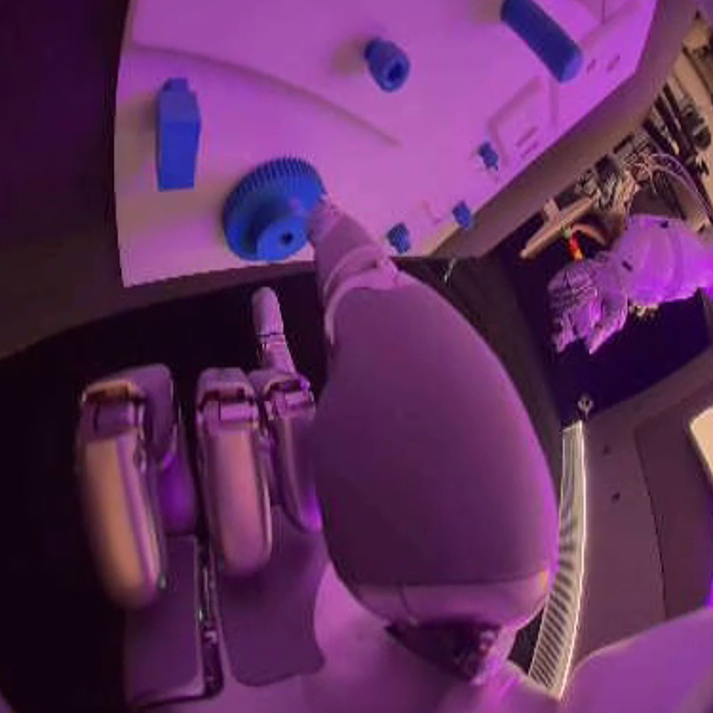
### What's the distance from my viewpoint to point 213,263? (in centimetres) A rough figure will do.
14 cm

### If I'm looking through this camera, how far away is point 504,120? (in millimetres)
146 mm

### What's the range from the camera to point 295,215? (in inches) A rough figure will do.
5 in

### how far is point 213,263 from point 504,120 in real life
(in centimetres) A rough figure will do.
23 cm

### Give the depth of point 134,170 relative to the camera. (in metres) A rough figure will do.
0.06 m

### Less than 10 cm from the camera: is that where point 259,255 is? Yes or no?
no

